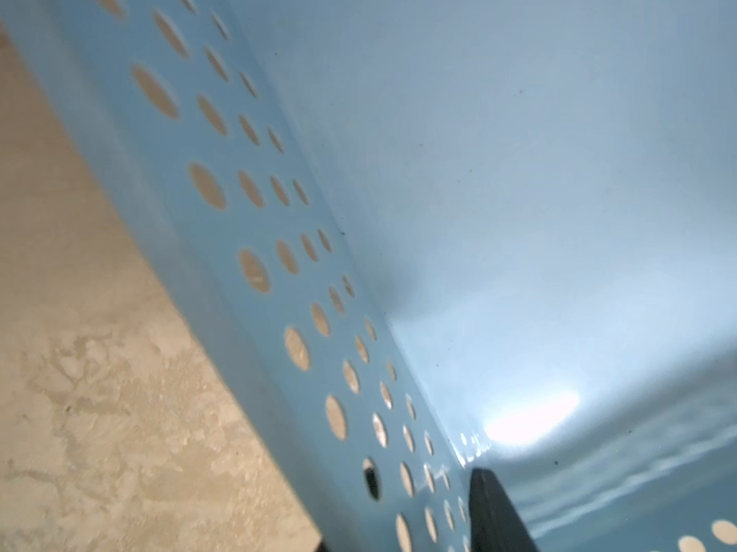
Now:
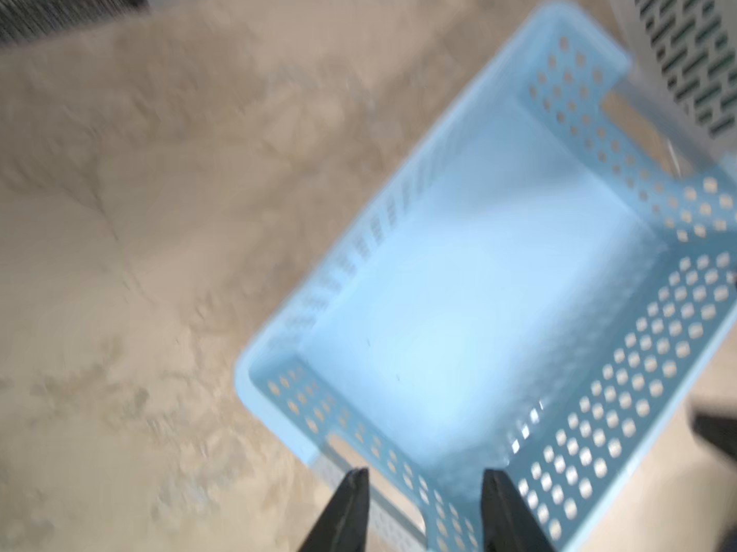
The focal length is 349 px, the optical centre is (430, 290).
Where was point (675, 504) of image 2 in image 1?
out of view
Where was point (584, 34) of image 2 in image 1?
out of view
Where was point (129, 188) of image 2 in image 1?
out of view
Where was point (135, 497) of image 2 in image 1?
out of view
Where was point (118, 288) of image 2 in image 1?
out of view
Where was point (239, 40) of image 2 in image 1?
out of view
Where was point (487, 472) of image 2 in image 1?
on the gripper
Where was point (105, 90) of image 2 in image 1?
out of view
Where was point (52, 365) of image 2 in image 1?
out of view
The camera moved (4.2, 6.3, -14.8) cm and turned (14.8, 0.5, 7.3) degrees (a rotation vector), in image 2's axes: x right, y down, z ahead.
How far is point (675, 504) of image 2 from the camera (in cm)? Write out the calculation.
Same point in image 1: out of view, so can't triangulate
Depth ≈ 28.8 cm
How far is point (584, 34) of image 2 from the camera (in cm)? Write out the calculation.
Same point in image 1: out of view, so can't triangulate
Depth ≈ 21.7 cm
